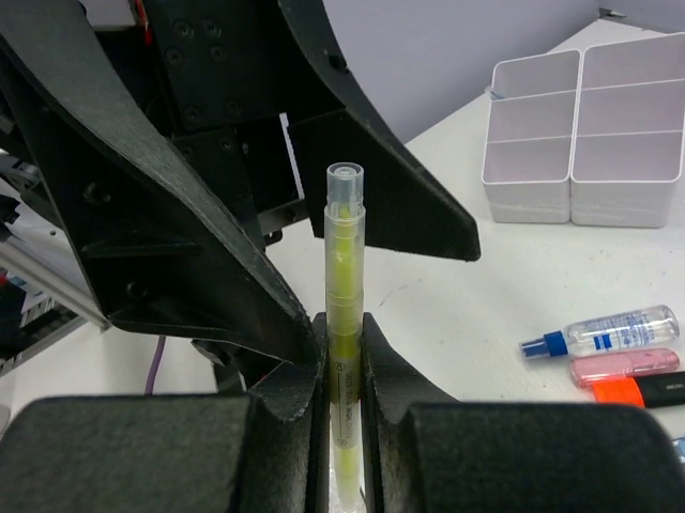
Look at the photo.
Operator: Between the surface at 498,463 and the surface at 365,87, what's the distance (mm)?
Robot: Looks like 718mm.
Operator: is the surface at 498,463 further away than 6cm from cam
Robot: Nope.
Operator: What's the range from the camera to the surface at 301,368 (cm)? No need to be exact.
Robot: 9cm.
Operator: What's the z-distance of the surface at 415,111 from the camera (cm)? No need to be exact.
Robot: The surface at 415,111 sits about 75cm away.
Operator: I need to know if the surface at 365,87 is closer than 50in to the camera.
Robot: Yep.
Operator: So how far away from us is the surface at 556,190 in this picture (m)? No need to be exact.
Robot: Its depth is about 0.46m.
